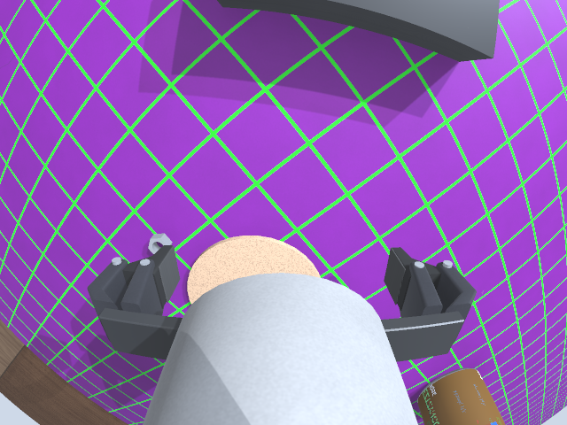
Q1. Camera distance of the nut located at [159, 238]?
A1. 16.3 cm, roughly.

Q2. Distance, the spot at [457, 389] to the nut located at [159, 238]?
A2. It's about 28.2 cm.

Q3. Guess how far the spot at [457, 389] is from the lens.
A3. 20.2 cm or so.

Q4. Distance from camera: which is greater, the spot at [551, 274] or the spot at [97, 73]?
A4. The spot at [551, 274] is the more distant one.

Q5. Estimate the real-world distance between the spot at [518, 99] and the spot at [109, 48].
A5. I get 24.5 cm.

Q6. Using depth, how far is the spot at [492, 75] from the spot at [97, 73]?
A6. ~22.9 cm

